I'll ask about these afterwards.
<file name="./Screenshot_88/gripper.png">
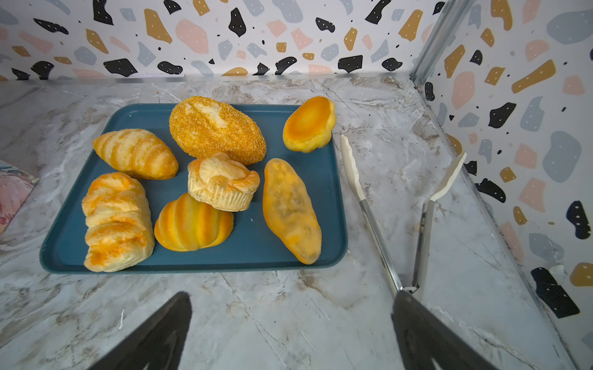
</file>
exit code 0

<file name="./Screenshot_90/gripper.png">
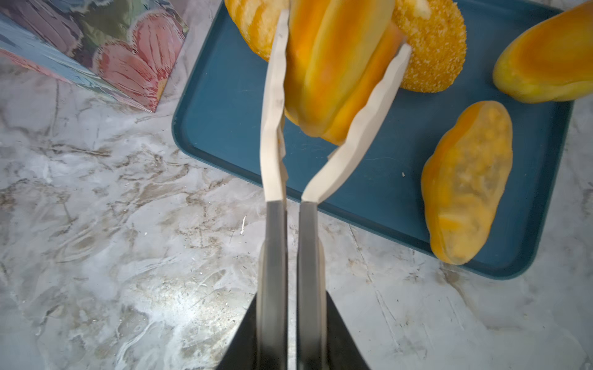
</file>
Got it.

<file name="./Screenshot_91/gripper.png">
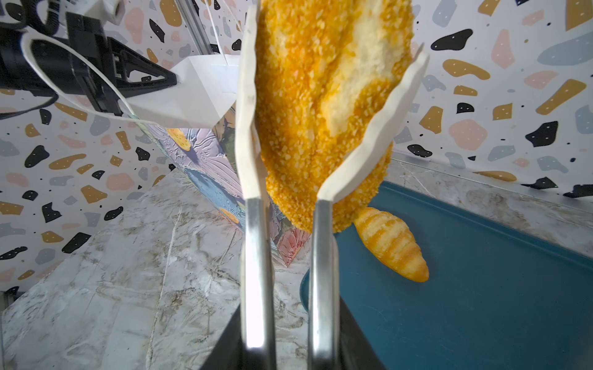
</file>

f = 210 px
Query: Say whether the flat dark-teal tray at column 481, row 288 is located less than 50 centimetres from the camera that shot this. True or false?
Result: true
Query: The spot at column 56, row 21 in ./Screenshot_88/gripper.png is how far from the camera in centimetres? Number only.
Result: 37.0
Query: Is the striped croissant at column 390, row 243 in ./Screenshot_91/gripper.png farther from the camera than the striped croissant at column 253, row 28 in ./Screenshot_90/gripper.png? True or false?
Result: true
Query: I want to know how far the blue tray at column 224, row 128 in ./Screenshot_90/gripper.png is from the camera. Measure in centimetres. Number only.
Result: 23.5
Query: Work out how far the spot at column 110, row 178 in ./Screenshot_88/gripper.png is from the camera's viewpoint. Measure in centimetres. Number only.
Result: 25.7
